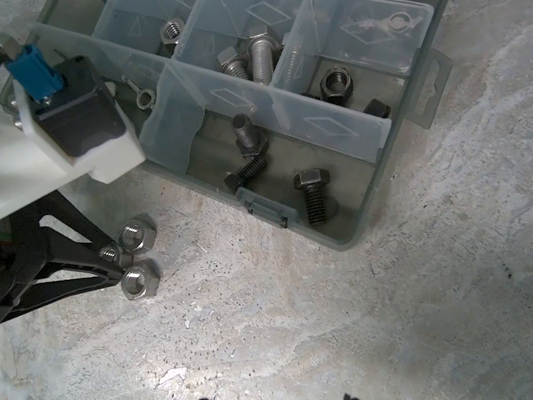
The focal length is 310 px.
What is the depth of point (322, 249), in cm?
21.8
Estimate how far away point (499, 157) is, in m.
0.202
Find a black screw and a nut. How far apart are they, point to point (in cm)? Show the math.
Black screw: pixel (314, 178), depth ≈ 20.3 cm
Nut: pixel (141, 281), depth ≈ 23.9 cm
Difference across the image ≈ 14.4 cm
Depth difference = 23.9 - 20.3 = 3.6 cm
Total distance = √(difference across the image² + depth difference²) = √(14.4² + 3.6²) = 14.8 cm
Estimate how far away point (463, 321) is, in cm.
19.0
